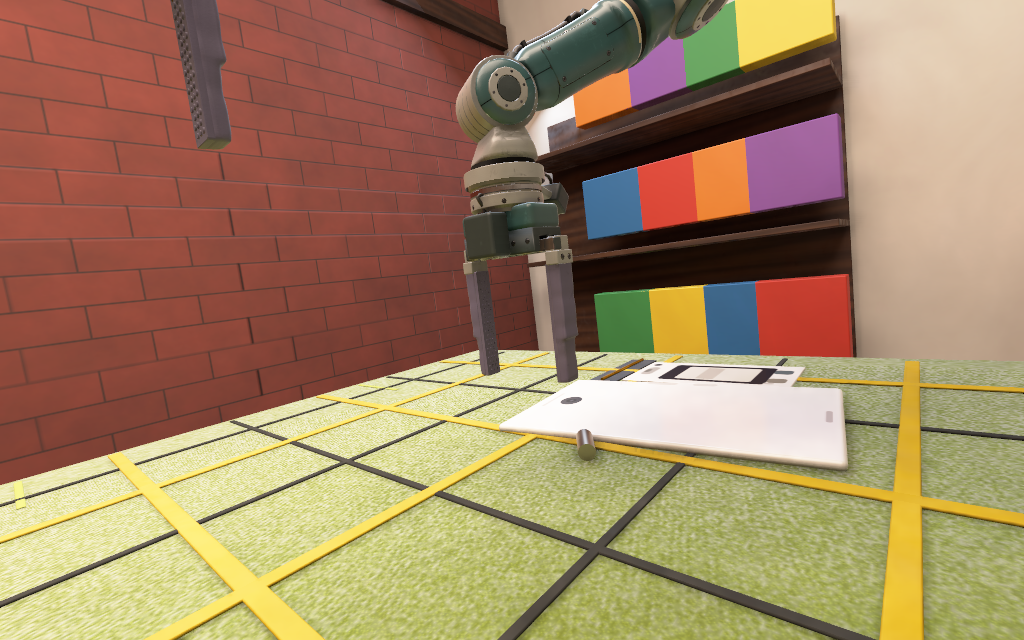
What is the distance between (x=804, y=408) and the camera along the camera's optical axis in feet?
1.67

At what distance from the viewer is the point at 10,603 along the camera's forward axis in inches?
13.34

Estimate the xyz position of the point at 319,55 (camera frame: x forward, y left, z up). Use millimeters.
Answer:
(1456, 611, 840)

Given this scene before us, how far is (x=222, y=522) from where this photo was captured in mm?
428

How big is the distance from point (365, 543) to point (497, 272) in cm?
172.6

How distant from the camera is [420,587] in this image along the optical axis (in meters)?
0.30

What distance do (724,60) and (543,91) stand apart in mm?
1211

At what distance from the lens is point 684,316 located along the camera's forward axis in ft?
4.88

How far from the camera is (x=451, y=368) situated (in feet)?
3.45

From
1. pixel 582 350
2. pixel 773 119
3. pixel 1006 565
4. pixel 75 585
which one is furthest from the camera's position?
pixel 582 350

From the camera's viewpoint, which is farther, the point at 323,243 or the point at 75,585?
the point at 323,243

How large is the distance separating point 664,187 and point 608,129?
50.3 cm

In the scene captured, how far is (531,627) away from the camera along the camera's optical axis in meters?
0.26

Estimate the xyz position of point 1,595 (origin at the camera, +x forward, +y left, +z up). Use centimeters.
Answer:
(35.1, 39.1, -21.1)

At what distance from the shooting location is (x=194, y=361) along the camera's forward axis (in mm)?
1183

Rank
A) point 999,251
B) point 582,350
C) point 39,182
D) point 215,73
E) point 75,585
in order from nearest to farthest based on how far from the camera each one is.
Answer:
point 215,73, point 75,585, point 39,182, point 999,251, point 582,350

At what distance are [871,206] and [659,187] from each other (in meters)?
0.60

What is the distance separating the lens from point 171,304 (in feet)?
3.77

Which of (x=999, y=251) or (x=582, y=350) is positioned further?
(x=582, y=350)

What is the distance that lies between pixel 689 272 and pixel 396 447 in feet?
4.68

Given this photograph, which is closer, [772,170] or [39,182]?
[39,182]

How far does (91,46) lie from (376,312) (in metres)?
0.94

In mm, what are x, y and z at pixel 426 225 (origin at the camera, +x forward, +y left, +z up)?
(1754, 327, 361)
